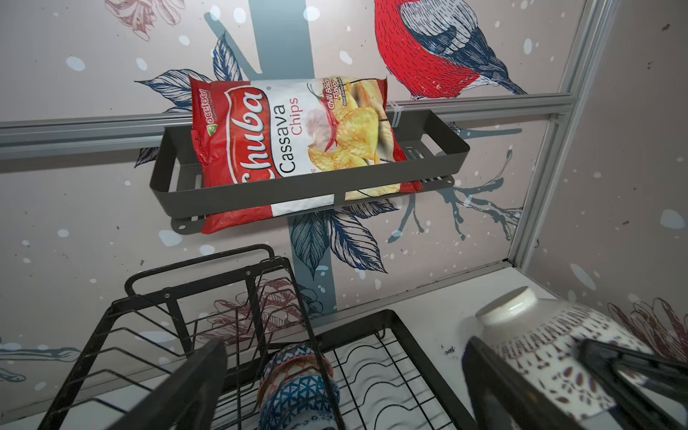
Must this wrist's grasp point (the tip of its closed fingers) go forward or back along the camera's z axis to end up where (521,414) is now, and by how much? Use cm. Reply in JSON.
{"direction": "back", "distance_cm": 3.1}

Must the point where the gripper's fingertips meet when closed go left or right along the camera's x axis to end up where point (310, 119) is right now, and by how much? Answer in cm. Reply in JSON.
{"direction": "left", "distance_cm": 4.1}

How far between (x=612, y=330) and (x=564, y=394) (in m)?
0.052

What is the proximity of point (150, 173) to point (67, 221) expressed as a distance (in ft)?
0.437

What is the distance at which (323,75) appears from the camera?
0.406 m

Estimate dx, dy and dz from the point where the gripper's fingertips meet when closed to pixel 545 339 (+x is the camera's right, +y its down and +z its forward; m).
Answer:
(0.132, 0.028, 0.062)

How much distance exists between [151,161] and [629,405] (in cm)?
53.3

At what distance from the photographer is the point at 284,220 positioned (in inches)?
18.97

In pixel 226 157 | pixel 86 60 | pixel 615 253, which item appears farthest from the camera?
pixel 615 253

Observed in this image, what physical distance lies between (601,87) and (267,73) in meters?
0.674

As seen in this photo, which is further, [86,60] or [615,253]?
[615,253]

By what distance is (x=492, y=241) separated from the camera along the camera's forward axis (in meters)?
0.701

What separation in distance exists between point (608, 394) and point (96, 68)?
0.565m

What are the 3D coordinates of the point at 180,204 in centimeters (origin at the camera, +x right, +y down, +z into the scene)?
(-16.7, -0.5, 24.8)

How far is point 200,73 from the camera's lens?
0.351 meters

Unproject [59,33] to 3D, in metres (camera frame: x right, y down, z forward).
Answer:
(-0.342, -0.198, 0.291)

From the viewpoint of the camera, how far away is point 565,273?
24.79 inches

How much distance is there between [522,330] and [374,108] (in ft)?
0.898

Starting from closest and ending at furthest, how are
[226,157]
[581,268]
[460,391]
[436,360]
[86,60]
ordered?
[226,157] → [86,60] → [460,391] → [436,360] → [581,268]

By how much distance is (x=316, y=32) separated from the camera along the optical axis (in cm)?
38.0

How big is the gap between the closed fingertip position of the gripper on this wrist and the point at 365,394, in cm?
38.3

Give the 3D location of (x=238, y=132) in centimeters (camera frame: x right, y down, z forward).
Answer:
(-12.7, -8.8, 29.4)

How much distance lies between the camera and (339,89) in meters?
0.317

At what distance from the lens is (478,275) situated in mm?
678

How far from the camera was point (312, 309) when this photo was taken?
0.577m

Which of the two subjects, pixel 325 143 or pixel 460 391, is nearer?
pixel 325 143

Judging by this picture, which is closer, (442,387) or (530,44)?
(442,387)
